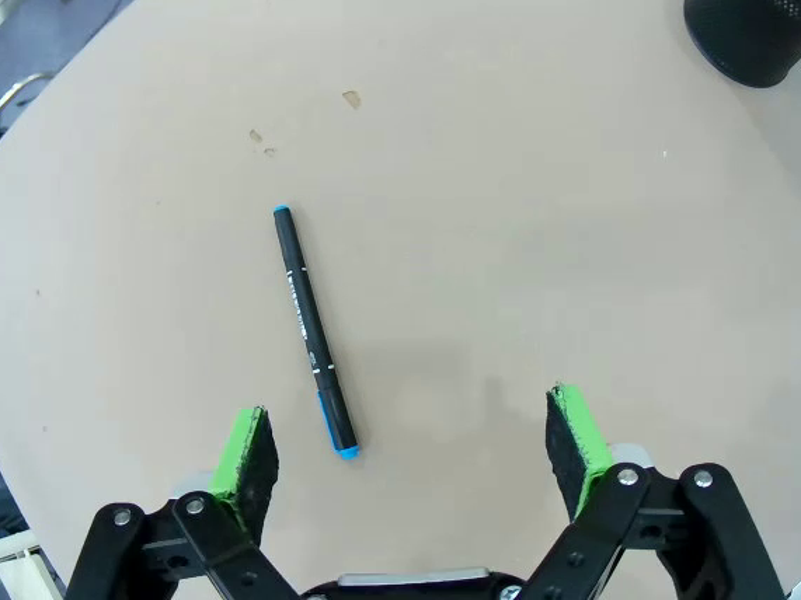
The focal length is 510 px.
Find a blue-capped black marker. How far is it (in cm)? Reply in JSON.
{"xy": [333, 403], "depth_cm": 23.9}
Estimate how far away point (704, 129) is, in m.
0.230
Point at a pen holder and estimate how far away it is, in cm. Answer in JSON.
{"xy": [759, 4], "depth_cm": 17.1}
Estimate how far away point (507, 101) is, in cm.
25.0
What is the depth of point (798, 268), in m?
0.213
